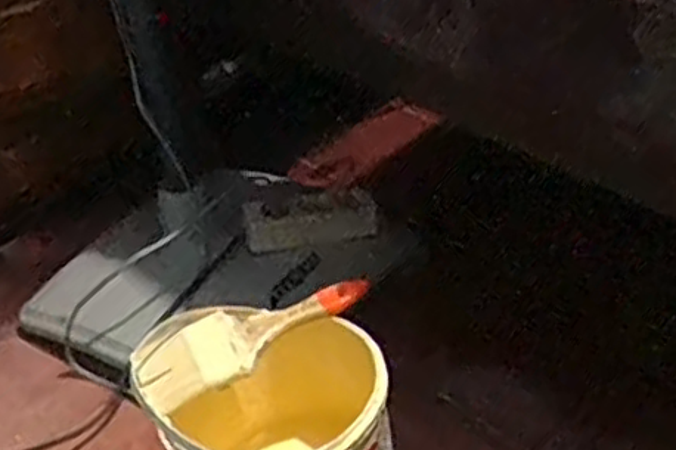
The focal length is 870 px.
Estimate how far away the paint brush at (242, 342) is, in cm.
76.5
